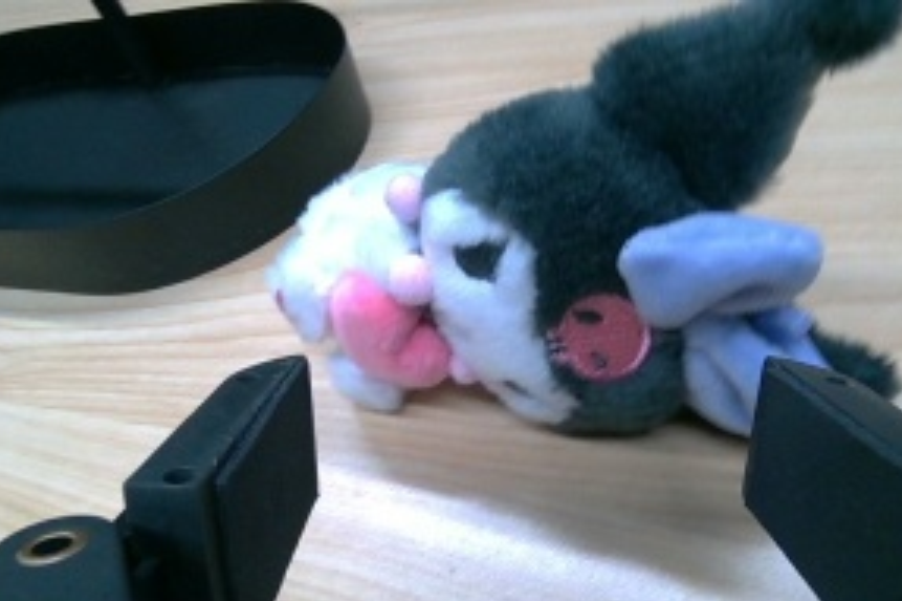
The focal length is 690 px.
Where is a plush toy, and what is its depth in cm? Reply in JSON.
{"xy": [548, 265], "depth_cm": 12.7}
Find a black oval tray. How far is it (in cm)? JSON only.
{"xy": [45, 165], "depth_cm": 31.7}
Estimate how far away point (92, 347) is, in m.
0.224
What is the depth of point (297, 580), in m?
0.152
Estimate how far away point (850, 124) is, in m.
0.207
